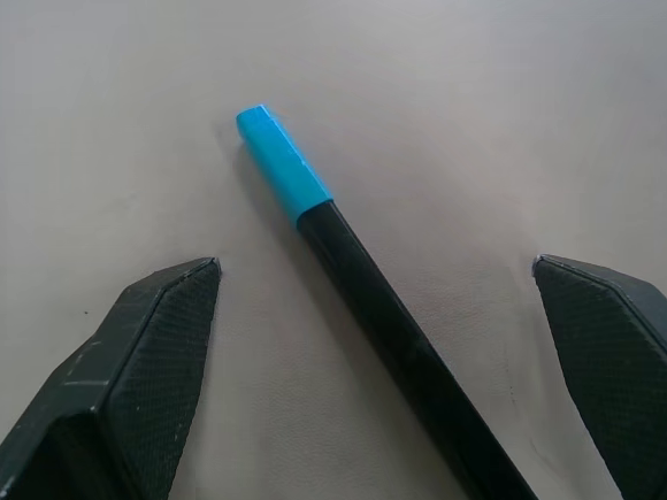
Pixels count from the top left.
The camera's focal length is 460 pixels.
In this photo, of the surface at column 651, row 477 and the light-blue cap @ column 282, row 161, the more distant one is the light-blue cap @ column 282, row 161.
Along the camera's viewing axis, the surface at column 245, row 425 is 9 centimeters out.
Of the surface at column 482, row 164 and the surface at column 424, row 316, the one farther from the camera is the surface at column 482, row 164.
Measured from the camera, the surface at column 357, row 318 is 10 centimeters away.
The scene depth at the surface at column 182, row 245 is 11 centimeters.
The z-distance from the camera to the surface at column 332, row 190 is 12 centimeters.
The 3D distance between the light-blue cap @ column 282, row 161 and the surface at column 482, row 164 comes to 5 centimeters.
